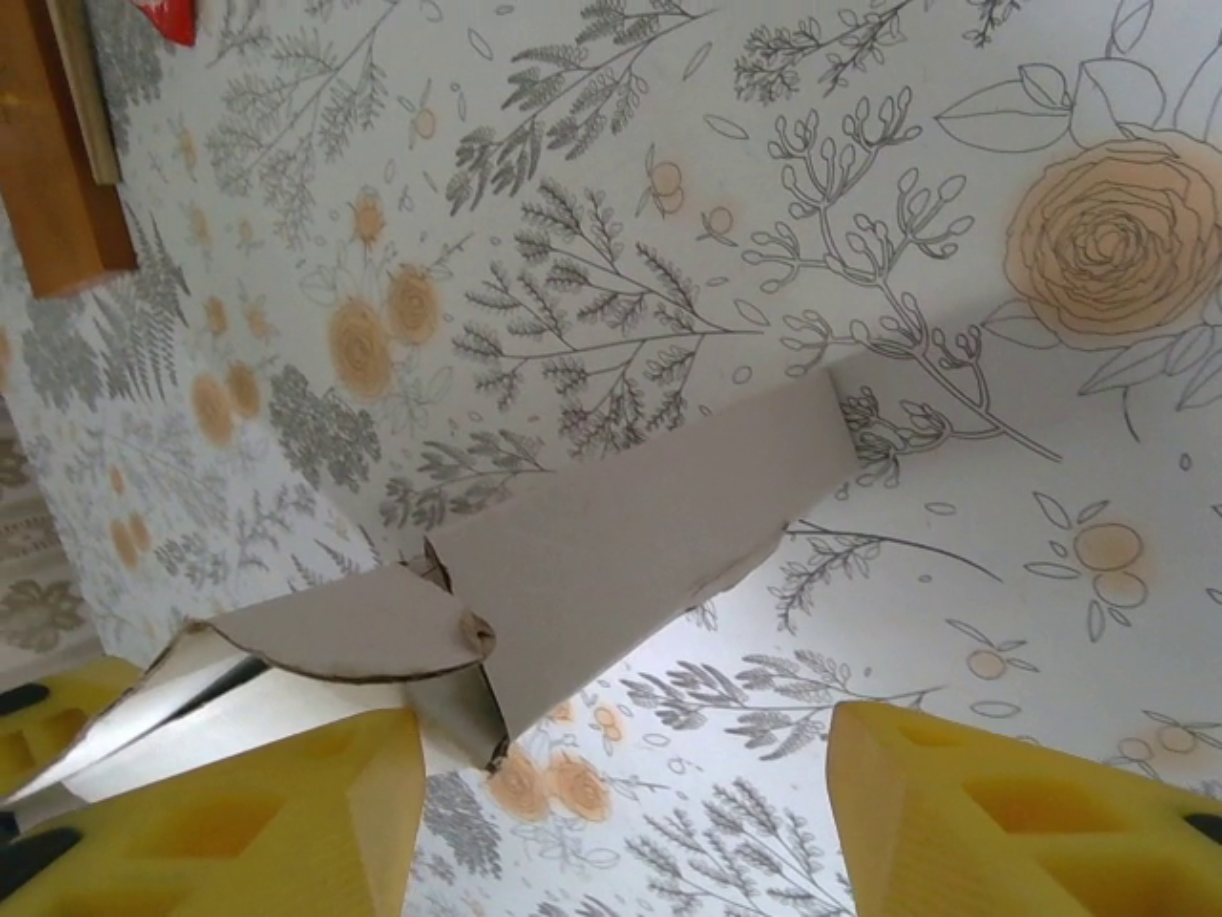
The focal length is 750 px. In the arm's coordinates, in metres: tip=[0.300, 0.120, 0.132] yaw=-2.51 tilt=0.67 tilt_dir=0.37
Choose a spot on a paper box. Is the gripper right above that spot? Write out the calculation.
Paper box: at (541, 591)
Going straight down, the gripper lands at: (913, 490)
Gap right in the picture ~ -0.015 m
Gap up in the picture ~ 0.016 m, after correcting for the viewing angle (in raw pixels, the point is below the landing spot)
Picture right, in the arm's axes = (cos(yaw), sin(yaw)) = (cos(-2.51), sin(-2.51)) = (-0.807, -0.590)
Picture up, in the arm's axes = (-sin(yaw), cos(yaw)) = (0.590, -0.807)
Move = gap right * picture right + gap up * picture up = -0.015 * (-0.807, -0.590) + 0.016 * (0.590, -0.807) = (0.022, -0.004) m
New position = tip + move = (0.300, 0.120) + (0.022, -0.004) = (0.322, 0.116) m
Distance to move = sqrt(0.022**2 + (-0.004)**2) = 0.022 m
Lined up (within 0.02 m)? 0.022 >= 0.02, so no
